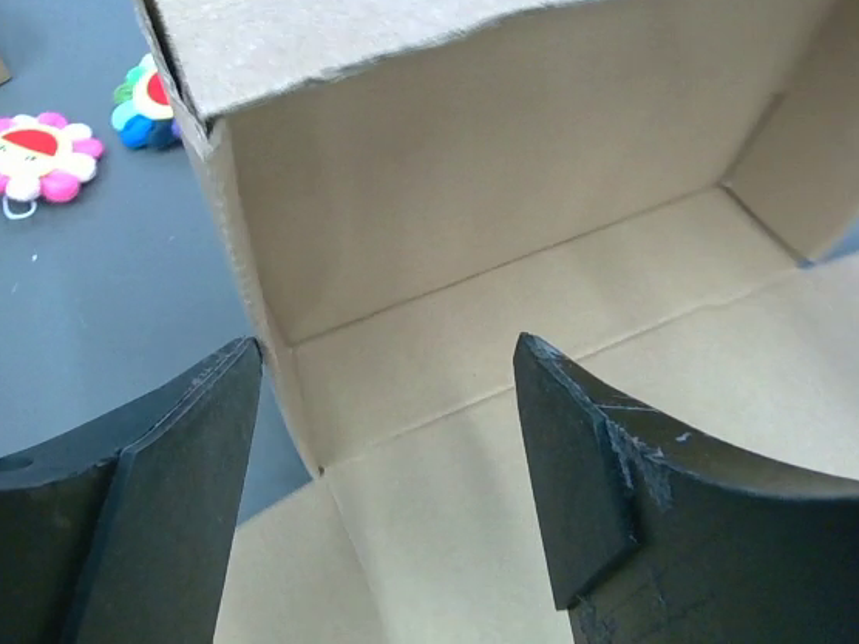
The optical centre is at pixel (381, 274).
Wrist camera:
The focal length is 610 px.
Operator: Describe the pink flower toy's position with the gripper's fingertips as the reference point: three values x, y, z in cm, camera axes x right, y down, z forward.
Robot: (-18.2, -7.8, 15.3)
